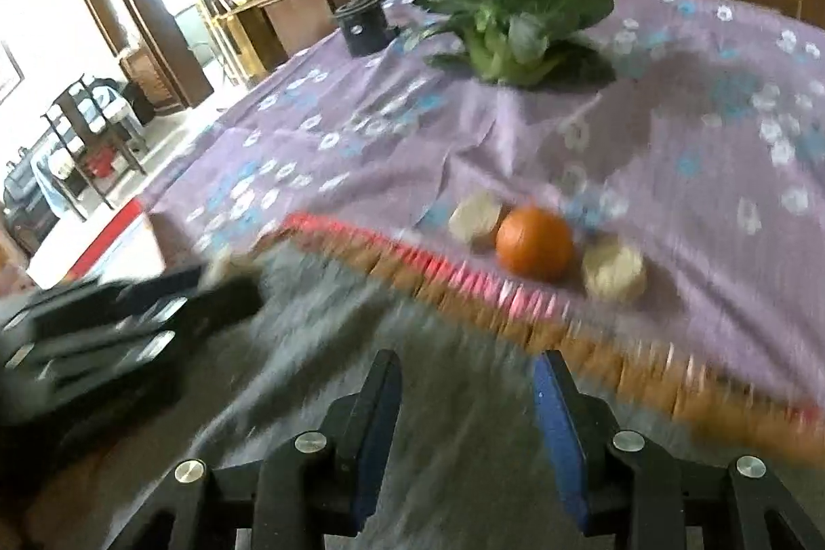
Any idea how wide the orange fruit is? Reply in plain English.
Best guess: 35 millimeters.
